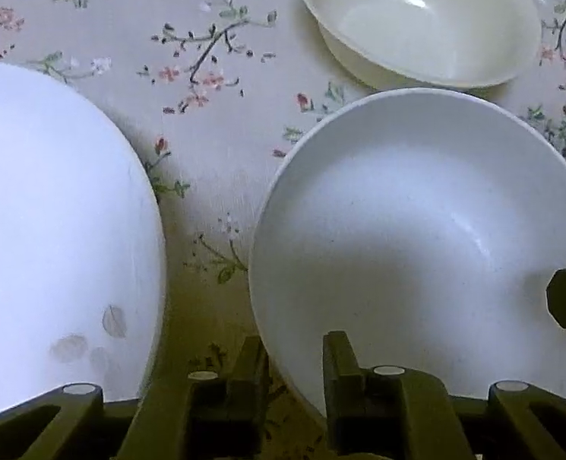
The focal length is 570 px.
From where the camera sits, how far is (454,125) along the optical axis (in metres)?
0.18

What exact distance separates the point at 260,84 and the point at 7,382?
0.16 metres

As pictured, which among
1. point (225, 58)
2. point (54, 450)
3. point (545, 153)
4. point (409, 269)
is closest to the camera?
point (54, 450)

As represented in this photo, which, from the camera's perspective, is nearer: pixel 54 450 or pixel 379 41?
pixel 54 450

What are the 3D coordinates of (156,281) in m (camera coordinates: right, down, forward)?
(-0.035, 0.014, 0.153)

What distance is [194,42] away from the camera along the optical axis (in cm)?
25.4

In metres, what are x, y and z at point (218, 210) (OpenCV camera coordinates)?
(-0.025, -0.007, 0.216)

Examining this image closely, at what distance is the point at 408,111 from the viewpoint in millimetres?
175

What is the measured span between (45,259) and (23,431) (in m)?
0.10

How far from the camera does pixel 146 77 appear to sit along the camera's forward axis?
240 millimetres

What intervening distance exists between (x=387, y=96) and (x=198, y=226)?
3.42 inches

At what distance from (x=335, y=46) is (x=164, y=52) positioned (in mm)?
80

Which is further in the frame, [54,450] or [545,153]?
[545,153]

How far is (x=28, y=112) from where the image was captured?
18.2 centimetres

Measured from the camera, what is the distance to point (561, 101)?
266mm

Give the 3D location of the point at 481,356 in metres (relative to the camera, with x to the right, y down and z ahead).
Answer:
(0.069, 0.044, 0.184)

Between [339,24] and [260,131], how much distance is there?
0.260 feet

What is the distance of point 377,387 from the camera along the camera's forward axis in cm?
10.4

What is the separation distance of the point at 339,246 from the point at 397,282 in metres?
0.03

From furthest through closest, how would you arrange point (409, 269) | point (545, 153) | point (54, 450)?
point (409, 269), point (545, 153), point (54, 450)

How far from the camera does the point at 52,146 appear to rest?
0.18m

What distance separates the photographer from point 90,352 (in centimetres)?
16.0

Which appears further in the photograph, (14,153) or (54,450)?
(14,153)
